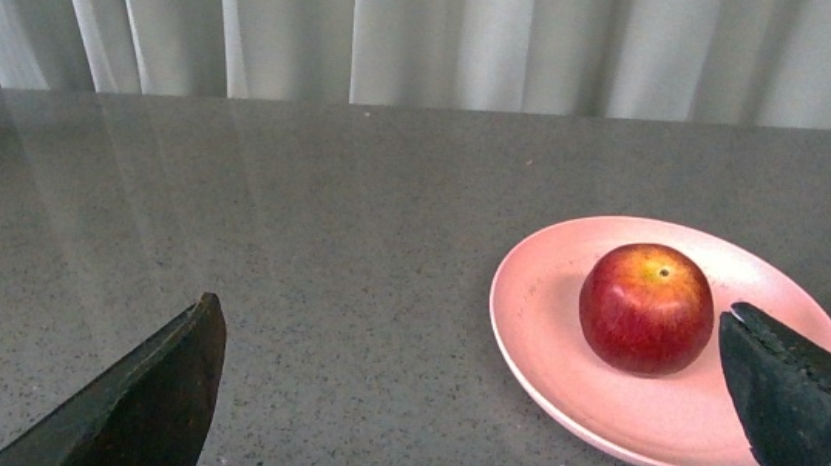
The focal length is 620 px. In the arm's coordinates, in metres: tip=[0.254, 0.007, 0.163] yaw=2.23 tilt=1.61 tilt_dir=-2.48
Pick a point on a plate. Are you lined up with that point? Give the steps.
Plate: pixel (646, 422)
Where the gripper would land if lowered vertically: below the picture
Error right in the picture ≈ 0.136 m
Error up in the picture ≈ 0.174 m
Picture right, in the arm's axes = (cos(yaw), sin(yaw)) = (cos(2.23), sin(2.23)) = (-0.612, 0.790)
Picture up, in the arm's axes = (-sin(yaw), cos(yaw)) = (-0.790, -0.612)
Move = error right × picture right + error up × picture up = 0.136 × (-0.612, 0.790) + 0.174 × (-0.790, -0.612) = (-0.221, 0.001) m
New position = tip + move = (0.254, 0.007) + (-0.221, 0.001) = (0.033, 0.008) m
Length of the move = √((-0.221)² + 0.001²) = 0.221 m
Lined up (within 0.02 m)? 0.221 ≥ 0.02, so no
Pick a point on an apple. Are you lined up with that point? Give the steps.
Apple: pixel (646, 297)
Where the gripper would land if lowered vertically: below the picture
Error right in the picture ≈ 0.135 m
Error up in the picture ≈ 0.210 m
Picture right, in the arm's axes = (cos(yaw), sin(yaw)) = (cos(2.23), sin(2.23)) = (-0.612, 0.790)
Picture up, in the arm's axes = (-sin(yaw), cos(yaw)) = (-0.790, -0.612)
Move = error right × picture right + error up × picture up = 0.135 × (-0.612, 0.790) + 0.210 × (-0.790, -0.612) = (-0.249, -0.022) m
New position = tip + move = (0.254, 0.007) + (-0.249, -0.022) = (0.005, -0.015) m
Length of the move = √((-0.249)² + (-0.022)²) = 0.250 m
Lined up (within 0.02 m)? 0.250 ≥ 0.02, so no
